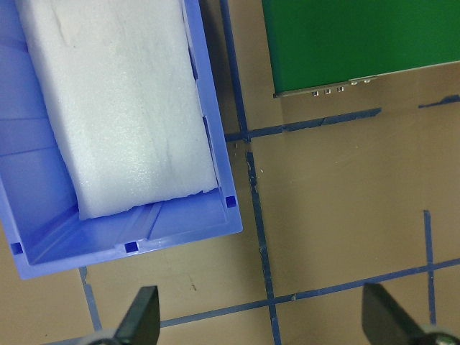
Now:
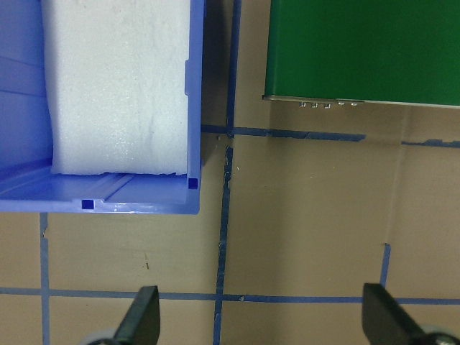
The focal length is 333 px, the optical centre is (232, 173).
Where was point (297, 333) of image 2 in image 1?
[356, 319]
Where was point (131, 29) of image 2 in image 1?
[126, 58]
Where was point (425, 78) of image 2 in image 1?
[435, 38]
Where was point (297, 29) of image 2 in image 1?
[295, 19]
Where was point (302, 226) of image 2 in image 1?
[337, 212]
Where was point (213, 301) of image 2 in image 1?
[266, 306]
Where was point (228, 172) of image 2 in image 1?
[253, 177]
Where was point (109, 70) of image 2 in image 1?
[114, 104]
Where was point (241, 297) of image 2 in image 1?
[293, 296]
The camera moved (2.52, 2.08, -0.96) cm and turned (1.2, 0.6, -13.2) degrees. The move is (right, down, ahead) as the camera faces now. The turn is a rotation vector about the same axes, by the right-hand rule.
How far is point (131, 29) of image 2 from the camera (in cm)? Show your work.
Same point in image 1: (126, 58)
Lens distortion: small
With the camera's turn undone = (126, 58) rotated by (-1.2, -0.6, 13.2) degrees = (151, 44)
Disparity in x = 151 − 131 = 20 px
Pixels from centre = 151 − 232 = -81 px
Depth = (focal length × move right − pixels from centre × move ahead) ÷ disparity = (333 × 2.52 − (-81) × (-0.96)) ÷ 20 = (839.16 − 77.76) ÷ 20 = 761.4 ÷ 20 = 38.1 cm
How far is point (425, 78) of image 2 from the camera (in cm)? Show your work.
Same point in image 1: (435, 38)
Lens distortion: small
With the camera's turn undone = (435, 38) rotated by (-1.2, -0.6, 13.2) degrees = (453, 96)
Disparity in x = 453 − 425 = 28 px
Pixels from centre = 453 − 232 = 221 px
Depth = (focal length × move right − pixels from centre × move ahead) ÷ disparity = (333 × 2.52 − 221 × (-0.96)) ÷ 28 = (839.16 − (-212.16)) ÷ 28 = 1051.32 ÷ 28 = 37.5 cm
